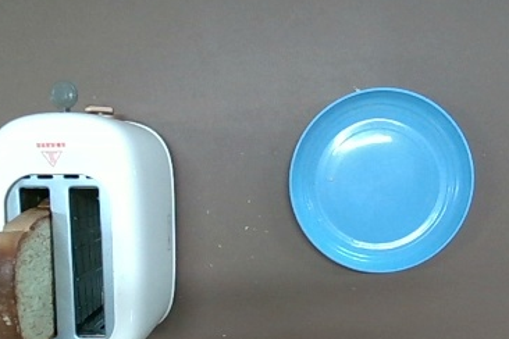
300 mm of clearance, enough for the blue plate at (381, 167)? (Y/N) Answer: Y.
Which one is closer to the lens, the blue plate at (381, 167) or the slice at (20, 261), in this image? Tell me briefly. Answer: Going with the slice.
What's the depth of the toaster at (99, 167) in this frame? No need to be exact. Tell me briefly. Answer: Depth: 439 mm.
